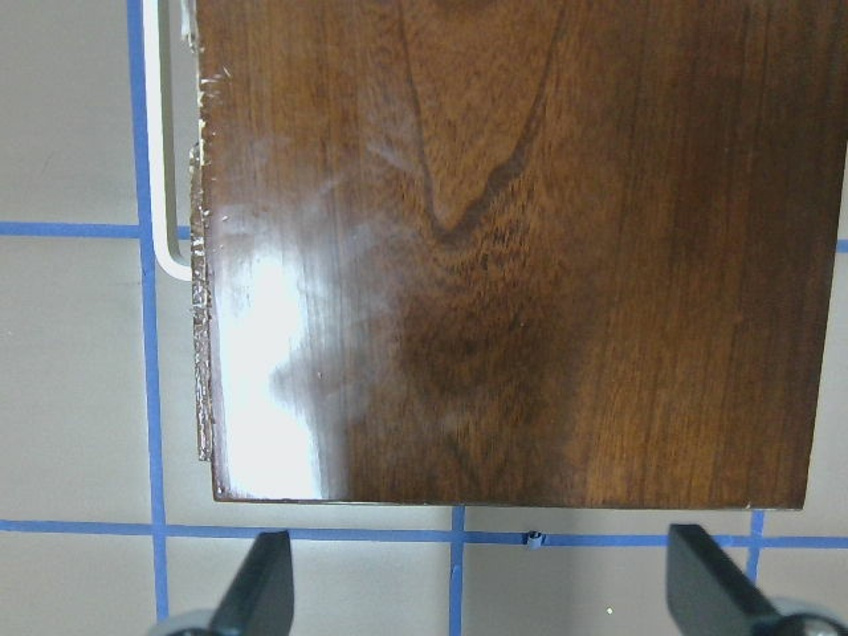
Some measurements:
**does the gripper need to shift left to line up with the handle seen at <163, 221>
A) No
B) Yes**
B

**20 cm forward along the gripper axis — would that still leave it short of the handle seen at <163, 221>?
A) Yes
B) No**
B

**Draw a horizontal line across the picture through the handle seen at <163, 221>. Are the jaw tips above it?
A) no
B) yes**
A

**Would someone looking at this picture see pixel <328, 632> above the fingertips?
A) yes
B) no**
B

